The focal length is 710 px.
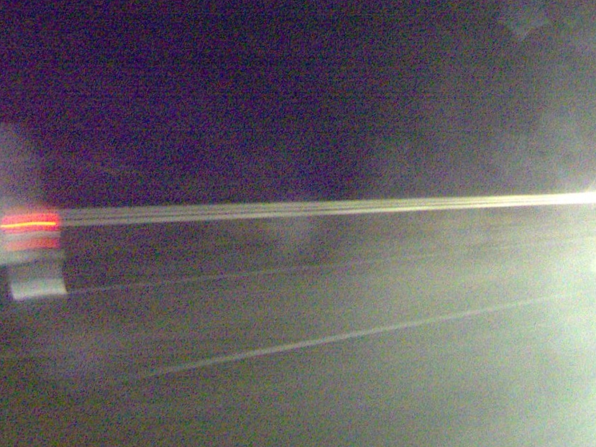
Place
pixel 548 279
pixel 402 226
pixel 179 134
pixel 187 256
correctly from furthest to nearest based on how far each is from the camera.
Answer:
pixel 179 134 → pixel 402 226 → pixel 187 256 → pixel 548 279

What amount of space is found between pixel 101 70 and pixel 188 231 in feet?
38.8

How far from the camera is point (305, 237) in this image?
15299 millimetres

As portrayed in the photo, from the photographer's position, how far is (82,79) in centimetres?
2609

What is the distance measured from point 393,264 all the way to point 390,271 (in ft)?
1.85

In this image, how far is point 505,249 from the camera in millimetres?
12771

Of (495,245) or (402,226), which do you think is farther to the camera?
(402,226)

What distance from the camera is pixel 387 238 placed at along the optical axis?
16.7m

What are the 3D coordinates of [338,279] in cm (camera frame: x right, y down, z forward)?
(57, 71, 953)

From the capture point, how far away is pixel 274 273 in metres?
10.4

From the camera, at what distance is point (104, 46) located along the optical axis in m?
25.0

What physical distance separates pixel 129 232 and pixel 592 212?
14.1 m

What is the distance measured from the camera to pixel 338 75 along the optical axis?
73.2ft

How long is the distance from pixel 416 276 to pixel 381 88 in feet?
62.3

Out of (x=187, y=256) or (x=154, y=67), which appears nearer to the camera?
(x=187, y=256)

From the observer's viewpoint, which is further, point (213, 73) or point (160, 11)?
point (160, 11)

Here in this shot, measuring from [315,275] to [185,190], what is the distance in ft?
36.7

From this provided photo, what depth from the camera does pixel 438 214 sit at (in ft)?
69.1

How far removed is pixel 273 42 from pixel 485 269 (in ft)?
86.9

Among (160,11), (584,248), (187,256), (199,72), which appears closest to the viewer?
(584,248)

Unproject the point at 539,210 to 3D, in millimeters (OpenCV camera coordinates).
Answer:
(7605, -354, 21777)

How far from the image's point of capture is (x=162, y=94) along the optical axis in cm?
2504

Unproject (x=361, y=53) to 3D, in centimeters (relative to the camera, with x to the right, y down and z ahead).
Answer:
(340, -853, 3669)
